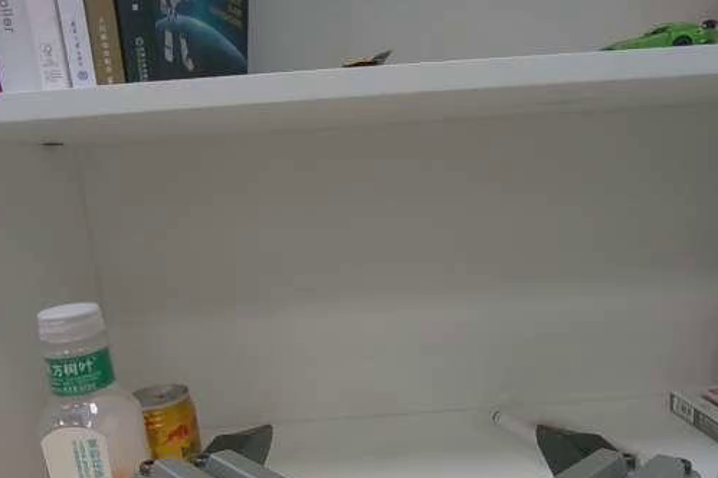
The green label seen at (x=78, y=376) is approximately 2.5 centimetres in width.
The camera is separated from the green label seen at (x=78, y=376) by 38.6 centimetres.
